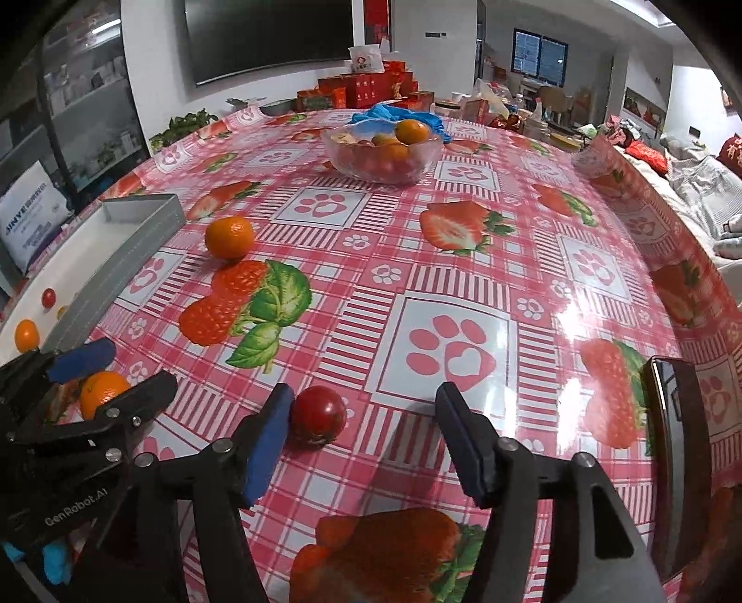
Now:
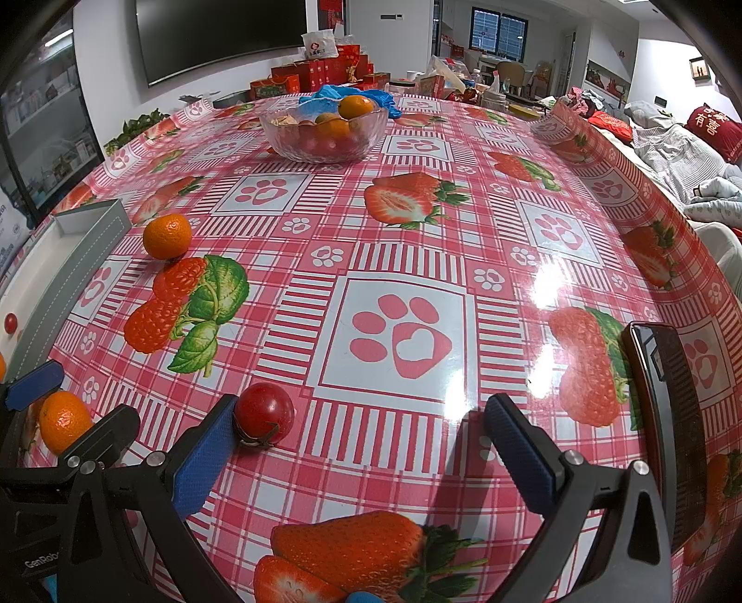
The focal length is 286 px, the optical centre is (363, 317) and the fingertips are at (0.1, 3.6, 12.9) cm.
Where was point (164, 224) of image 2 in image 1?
[229, 225]
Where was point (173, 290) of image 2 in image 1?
[233, 289]
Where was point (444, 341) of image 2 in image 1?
[490, 361]
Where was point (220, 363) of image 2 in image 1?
[281, 362]
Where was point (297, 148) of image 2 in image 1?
[357, 167]
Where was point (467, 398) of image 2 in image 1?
[506, 412]
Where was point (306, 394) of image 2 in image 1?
[364, 399]
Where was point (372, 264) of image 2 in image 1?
[427, 285]
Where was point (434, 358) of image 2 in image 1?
[480, 375]
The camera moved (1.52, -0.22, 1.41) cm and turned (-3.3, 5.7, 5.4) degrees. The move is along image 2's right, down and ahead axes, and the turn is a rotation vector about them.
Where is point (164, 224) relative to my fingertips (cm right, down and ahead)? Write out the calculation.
In image 1: (229, 225)
Lens distortion: too large to triangulate
Depth by eye ≈ 14.8 cm
Right of the camera ≈ -13.2 cm
Down from the camera ≈ -6.2 cm
Offset = (right, down, depth) − fingertips = (-13.2, -6.2, 14.8) − (0.1, 3.6, 12.9) = (-13.3, -9.8, 1.9) cm
If I closed now, would that point be between the fingertips? no
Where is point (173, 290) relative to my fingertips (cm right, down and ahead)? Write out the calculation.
In image 1: (233, 289)
Lens distortion: too large to triangulate
Depth by eye ≈ 15.4 cm
Right of the camera ≈ -12.2 cm
Down from the camera ≈ -1.7 cm
Offset = (right, down, depth) − fingertips = (-12.2, -1.7, 15.4) − (0.1, 3.6, 12.9) = (-12.3, -5.3, 2.5) cm
If I closed now, would that point be between the fingertips? no
